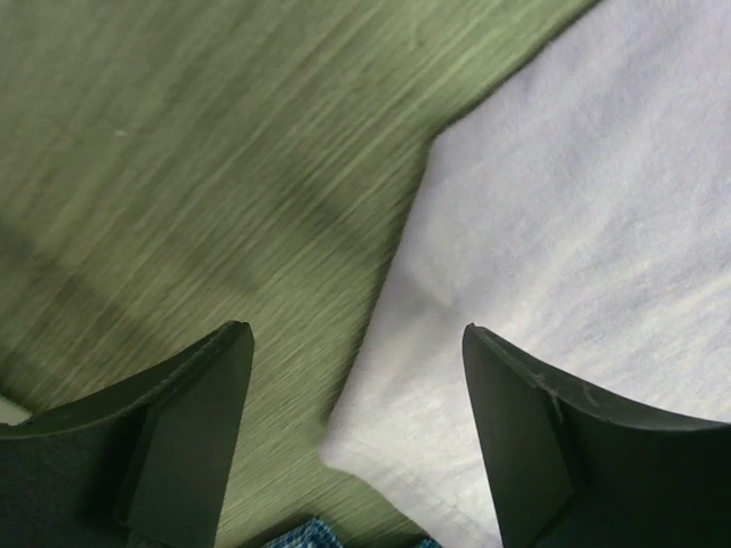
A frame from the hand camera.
Input: Report the depth value at pixel (493, 251). Roughly is fine. Tell me briefly.
Output: It's roughly 6 inches from the lens.
Input: Does pixel (344, 484) sit beyond the 6 inches mark from the camera? Return a boolean.
Output: True
Input: Work out how far pixel (279, 437) is from pixel (540, 420). Roughly is fine. Tell me briefly.
Output: My estimate is 6 inches.
Input: Camera-to-pixel (540, 420) range? Roughly is fine. Tell me briefly.
Output: Estimated at 3 inches.
Input: Compare pixel (279, 437) with pixel (538, 480): which one is closer to the camera? Tell me briefly.
Output: Pixel (538, 480) is the nearer one.
Input: Relative to pixel (609, 400), how far back does pixel (549, 198) sit? Roughly is fine. Tell me briefly.
Output: Roughly 3 inches.
Input: Taking depth into account, what's the distance between pixel (549, 198) and pixel (609, 400)? Roughly is fine. Tell me briefly.
Output: 3 inches or so.
